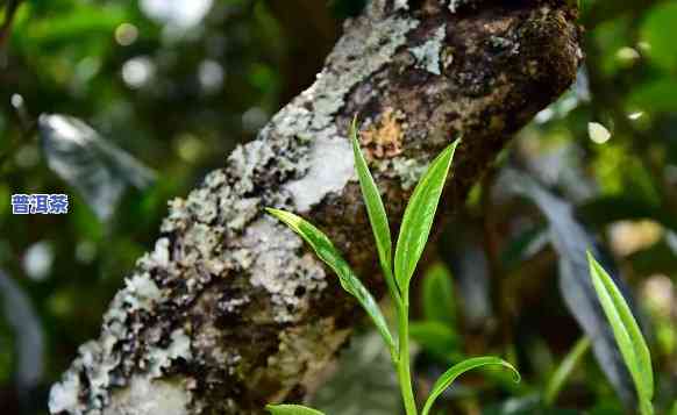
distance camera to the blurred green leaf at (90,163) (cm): 46.7
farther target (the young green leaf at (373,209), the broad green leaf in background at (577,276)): broad green leaf in background
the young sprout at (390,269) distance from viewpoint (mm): 316
